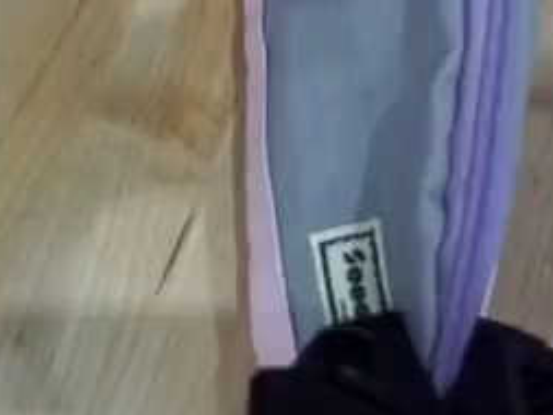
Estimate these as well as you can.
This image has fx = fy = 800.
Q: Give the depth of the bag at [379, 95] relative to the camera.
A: The bag at [379, 95] sits about 208 mm away.
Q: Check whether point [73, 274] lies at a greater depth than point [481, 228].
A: Yes.
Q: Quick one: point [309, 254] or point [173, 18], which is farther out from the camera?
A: My answer is point [173, 18].
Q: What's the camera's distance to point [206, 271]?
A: Point [206, 271] sits about 263 mm away.
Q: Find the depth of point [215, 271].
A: It's 264 mm away.
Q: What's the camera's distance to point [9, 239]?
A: Roughly 249 mm.
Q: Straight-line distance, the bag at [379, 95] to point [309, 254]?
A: Around 46 mm.
